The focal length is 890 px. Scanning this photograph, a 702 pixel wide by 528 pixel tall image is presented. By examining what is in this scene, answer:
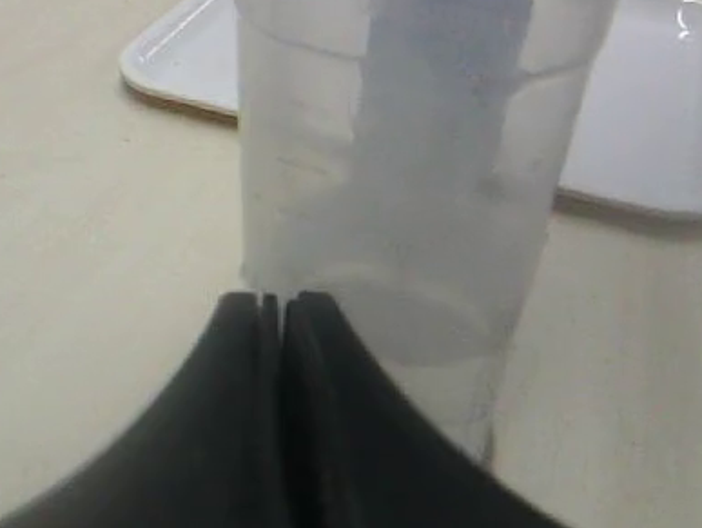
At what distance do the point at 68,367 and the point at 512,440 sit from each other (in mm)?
125

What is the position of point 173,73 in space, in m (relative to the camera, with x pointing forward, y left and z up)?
(0.384, 0.078, 0.084)

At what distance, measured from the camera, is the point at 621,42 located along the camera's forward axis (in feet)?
1.40

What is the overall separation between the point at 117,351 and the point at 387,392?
186mm

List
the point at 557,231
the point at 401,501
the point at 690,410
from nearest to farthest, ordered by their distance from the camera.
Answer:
the point at 401,501 → the point at 690,410 → the point at 557,231

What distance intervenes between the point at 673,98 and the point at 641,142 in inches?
1.67

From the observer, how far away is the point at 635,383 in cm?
26.6

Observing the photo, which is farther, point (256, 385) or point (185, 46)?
point (185, 46)

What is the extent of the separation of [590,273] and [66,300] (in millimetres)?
169

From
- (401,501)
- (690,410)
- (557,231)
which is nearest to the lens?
(401,501)

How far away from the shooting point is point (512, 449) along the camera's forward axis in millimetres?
245

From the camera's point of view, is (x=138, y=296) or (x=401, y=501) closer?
(x=401, y=501)

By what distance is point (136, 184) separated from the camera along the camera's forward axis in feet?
1.07

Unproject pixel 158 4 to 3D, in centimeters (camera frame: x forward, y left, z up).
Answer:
(44.3, 9.9, 13.3)

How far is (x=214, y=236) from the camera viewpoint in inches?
12.01

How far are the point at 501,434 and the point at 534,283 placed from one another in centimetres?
6.3

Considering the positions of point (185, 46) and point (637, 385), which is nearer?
point (637, 385)

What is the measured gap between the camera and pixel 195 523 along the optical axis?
0.212 ft

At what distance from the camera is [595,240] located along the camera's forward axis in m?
0.31

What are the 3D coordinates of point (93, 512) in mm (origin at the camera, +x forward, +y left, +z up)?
(65, 18, -18)

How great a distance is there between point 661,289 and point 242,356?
0.23 m

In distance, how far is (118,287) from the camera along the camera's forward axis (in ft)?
0.93

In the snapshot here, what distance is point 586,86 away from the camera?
1.250 feet
